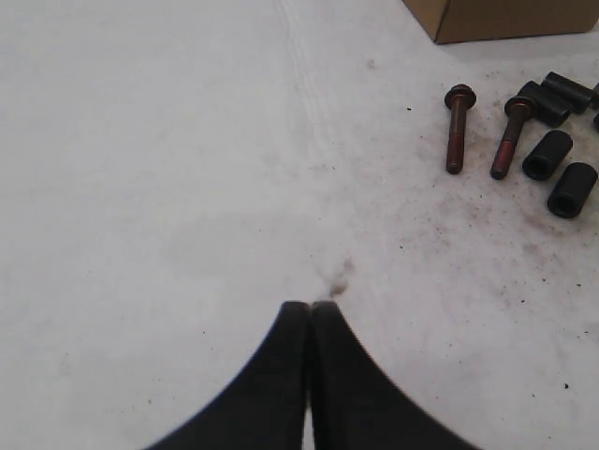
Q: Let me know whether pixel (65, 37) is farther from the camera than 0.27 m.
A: Yes
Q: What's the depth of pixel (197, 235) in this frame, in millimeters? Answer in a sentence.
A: The depth of pixel (197, 235) is 242 mm.
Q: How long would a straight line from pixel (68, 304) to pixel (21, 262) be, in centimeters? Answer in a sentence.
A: Pixel (68, 304) and pixel (21, 262) sit about 4 cm from each other.
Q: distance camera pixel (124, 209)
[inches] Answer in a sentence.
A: Looking through the camera, pixel (124, 209) is about 10 in away.
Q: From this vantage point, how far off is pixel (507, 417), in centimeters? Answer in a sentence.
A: Along the camera's viewing axis, pixel (507, 417) is 19 cm out.
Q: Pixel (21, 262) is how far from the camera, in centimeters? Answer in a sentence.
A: The depth of pixel (21, 262) is 23 cm.
